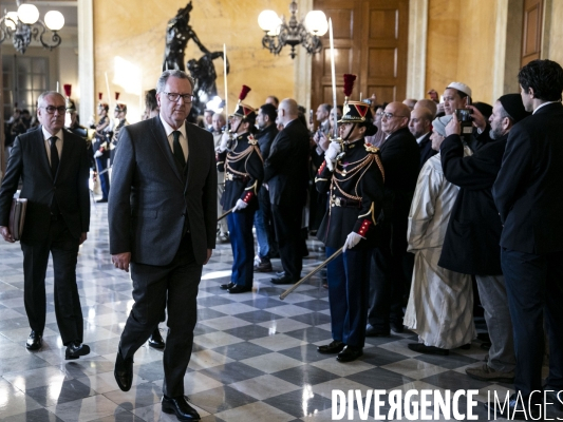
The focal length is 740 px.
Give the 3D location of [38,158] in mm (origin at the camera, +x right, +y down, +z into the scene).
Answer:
(-1596, -344, 4881)

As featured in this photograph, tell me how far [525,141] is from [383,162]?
5.96 ft

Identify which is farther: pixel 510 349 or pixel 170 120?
pixel 510 349

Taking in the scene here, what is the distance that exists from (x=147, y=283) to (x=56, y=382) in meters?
1.08

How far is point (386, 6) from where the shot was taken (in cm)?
1490

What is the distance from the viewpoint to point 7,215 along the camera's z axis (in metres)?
4.86

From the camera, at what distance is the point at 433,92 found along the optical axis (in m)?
9.25

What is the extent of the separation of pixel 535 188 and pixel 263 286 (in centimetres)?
385

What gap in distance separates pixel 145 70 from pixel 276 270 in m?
8.60

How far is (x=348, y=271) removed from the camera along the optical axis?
4921 mm

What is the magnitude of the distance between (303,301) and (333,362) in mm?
1837

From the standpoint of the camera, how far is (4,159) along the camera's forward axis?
1654 cm

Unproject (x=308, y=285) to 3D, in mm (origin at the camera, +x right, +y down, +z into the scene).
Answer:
(276, 747, 7419)

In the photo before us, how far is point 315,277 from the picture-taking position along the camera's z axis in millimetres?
7790

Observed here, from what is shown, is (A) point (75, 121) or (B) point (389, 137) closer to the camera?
(B) point (389, 137)

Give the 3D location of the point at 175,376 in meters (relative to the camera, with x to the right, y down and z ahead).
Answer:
(-0.56, 0.87, 3.92)

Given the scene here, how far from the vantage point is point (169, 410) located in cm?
398

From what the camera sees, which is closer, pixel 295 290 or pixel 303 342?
pixel 303 342

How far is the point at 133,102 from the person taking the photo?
51.4ft

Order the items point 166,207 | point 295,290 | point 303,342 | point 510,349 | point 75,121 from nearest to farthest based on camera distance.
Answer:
point 166,207
point 510,349
point 303,342
point 295,290
point 75,121

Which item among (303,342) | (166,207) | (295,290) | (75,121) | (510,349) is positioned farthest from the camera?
(75,121)

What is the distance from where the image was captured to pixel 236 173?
23.4 ft

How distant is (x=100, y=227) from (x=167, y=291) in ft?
23.0
